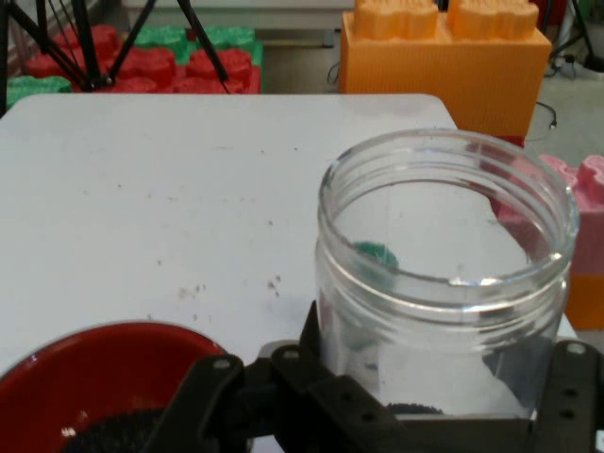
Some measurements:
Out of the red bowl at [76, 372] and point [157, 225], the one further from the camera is point [157, 225].
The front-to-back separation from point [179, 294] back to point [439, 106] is 0.314 metres.
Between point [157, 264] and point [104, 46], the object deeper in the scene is point [104, 46].
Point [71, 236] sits 0.542 metres from the camera.
